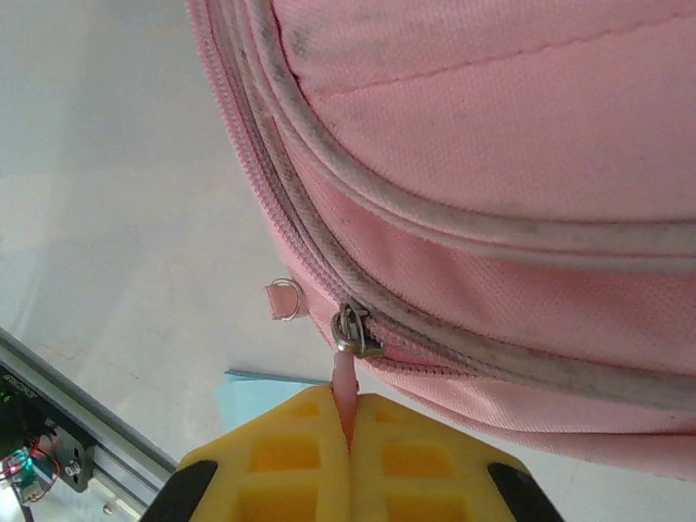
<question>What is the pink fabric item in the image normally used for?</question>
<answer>Carrying personal belongings</answer>
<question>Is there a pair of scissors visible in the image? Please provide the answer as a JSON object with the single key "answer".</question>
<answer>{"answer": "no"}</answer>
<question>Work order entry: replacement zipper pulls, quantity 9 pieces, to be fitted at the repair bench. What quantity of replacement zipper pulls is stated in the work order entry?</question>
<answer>9 pieces</answer>
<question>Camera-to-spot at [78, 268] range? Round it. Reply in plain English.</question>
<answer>The camera is separated from the spot at [78, 268] by 32 cm.</answer>
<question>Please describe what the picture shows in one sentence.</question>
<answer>A yellow two-fingered gripper is grasping the pull tab of a zipper on a pink fabric bag that rests on a pale surface.</answer>
